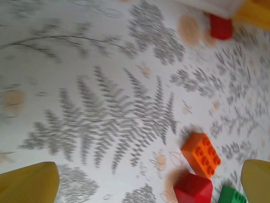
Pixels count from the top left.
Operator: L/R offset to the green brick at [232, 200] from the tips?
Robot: right: 11.3 cm
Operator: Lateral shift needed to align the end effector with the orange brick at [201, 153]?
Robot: right: 6.1 cm
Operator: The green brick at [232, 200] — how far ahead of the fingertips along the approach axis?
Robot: approximately 11.0 cm
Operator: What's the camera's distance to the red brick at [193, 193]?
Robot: approximately 21.2 cm
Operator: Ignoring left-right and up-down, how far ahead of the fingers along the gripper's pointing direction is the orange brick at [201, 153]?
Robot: approximately 11.0 cm
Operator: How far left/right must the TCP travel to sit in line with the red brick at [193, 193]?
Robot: right: 4.8 cm
